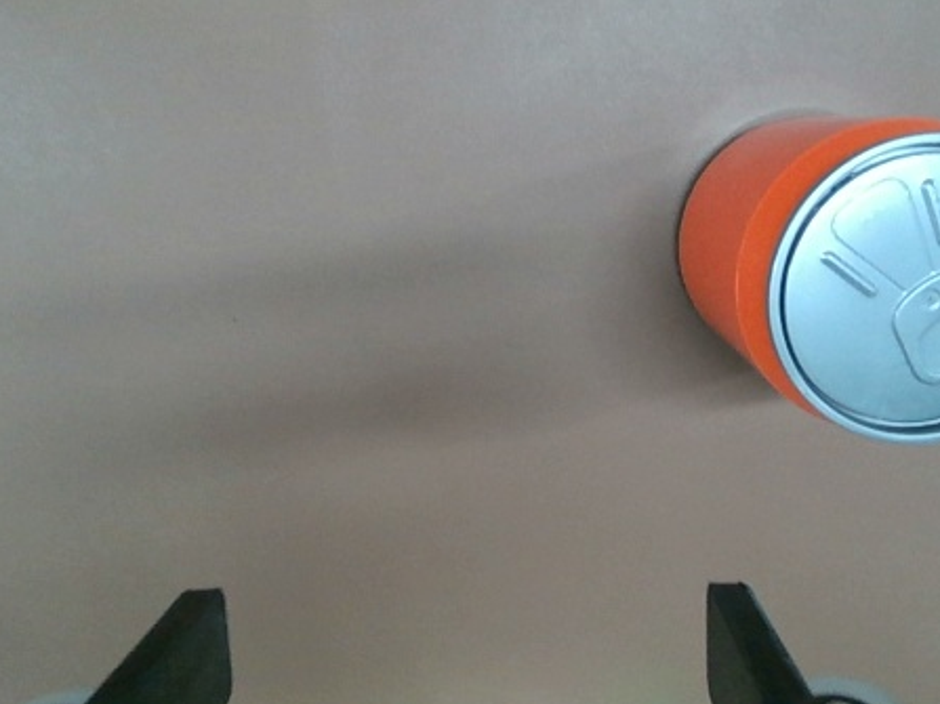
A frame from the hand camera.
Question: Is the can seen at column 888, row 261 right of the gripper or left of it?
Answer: right

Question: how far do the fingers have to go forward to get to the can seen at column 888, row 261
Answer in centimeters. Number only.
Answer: 26

